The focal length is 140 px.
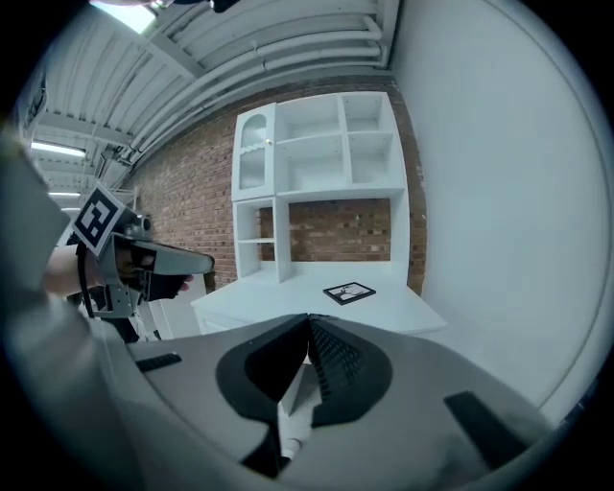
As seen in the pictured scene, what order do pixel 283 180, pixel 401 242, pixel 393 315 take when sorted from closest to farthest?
pixel 393 315 < pixel 401 242 < pixel 283 180

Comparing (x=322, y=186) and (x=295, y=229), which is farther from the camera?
(x=295, y=229)

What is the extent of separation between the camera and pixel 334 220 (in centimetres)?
103.1

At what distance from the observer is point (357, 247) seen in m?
1.011

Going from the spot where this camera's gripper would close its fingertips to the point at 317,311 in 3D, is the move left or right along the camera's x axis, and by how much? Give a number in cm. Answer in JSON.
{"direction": "right", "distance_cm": 4.7}

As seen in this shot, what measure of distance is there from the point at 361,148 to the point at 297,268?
0.913 meters

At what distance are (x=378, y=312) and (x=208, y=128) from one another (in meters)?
2.255

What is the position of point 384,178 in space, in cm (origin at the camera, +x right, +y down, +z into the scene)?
(52.0, -41.9, 85.6)

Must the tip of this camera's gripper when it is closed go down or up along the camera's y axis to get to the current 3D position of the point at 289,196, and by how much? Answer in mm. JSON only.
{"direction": "up", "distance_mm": 313}

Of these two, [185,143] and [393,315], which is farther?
[185,143]

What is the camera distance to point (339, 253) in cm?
104.1

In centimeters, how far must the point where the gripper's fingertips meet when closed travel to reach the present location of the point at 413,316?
53.7

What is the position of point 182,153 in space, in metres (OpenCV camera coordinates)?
(-1.593, -1.131, 1.352)

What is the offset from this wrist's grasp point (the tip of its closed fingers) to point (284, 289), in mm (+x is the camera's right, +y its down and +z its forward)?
(-107, 196, 622)

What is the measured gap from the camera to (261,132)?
763 millimetres

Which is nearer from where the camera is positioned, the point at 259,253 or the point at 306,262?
the point at 306,262

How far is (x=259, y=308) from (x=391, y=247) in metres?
0.849

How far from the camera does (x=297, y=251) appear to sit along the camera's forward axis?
1.103 meters

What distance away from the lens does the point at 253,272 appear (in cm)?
98.9

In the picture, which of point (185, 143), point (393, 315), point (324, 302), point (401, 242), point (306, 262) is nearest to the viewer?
point (393, 315)

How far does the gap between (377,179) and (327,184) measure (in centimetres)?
34.0

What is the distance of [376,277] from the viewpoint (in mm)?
821

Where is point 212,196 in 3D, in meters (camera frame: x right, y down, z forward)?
(-0.933, -0.452, 1.260)

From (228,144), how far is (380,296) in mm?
1756

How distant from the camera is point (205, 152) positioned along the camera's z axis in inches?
49.52

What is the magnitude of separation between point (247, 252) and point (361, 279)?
75.4 centimetres

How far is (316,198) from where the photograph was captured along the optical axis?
34.90 inches
